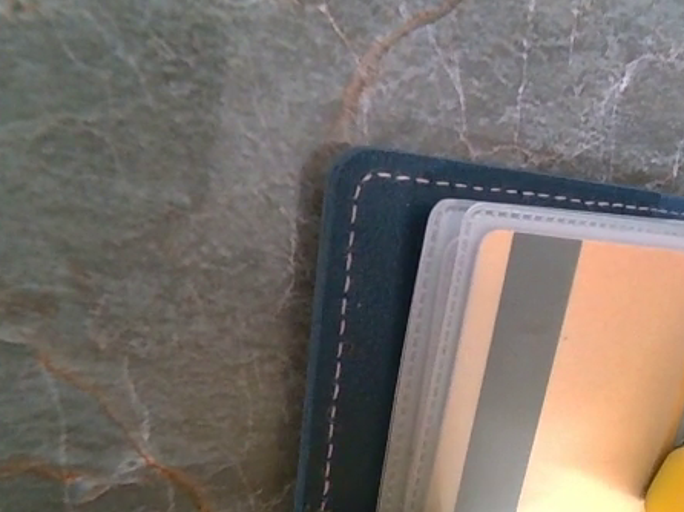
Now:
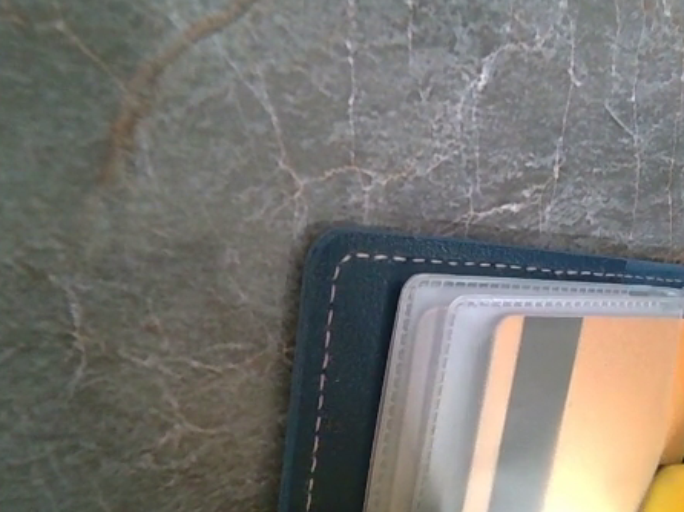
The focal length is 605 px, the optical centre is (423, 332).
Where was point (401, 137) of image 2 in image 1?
[555, 124]
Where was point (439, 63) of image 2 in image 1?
[592, 65]
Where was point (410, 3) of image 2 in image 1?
[575, 13]
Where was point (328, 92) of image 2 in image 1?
[505, 81]
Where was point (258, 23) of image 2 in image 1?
[461, 19]
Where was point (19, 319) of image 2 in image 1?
[253, 240]
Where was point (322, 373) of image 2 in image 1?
moved
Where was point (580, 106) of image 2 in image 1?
out of view
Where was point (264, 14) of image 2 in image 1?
[466, 12]
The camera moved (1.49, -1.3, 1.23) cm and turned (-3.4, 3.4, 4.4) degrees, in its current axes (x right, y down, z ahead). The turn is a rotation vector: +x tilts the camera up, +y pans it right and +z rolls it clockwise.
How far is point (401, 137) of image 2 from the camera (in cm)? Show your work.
Match in image 1: (555, 124)
Lens distortion: small
Without the rotation = (555, 124) rotated by (3.4, -3.4, -4.4) degrees = (503, 77)
Parallax in x = 503 − 401 = 102 px
Pixels from centre = 503 − 423 = 80 px
Depth = (focal length × move right − pixels from centre × move ahead) / parallax = (605 × 1.49 − 80 × 1.23) / 102 = (901.45 − 98.4) / 102 = 803.05 / 102 = 7.9 cm
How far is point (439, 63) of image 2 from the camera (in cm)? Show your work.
Match in image 1: (592, 65)
Lens distortion: small
Without the rotation = (592, 65) rotated by (3.4, -3.4, -4.4) degrees = (536, 14)
Parallax in x = 536 − 439 = 97 px
Pixels from centre = 536 − 423 = 113 px
Depth = (focal length × move right − pixels from centre × move ahead) / parallax = (605 × 1.49 − 113 × 1.23) / 97 = (901.45 − 138.99) / 97 = 762.46 / 97 = 7.9 cm
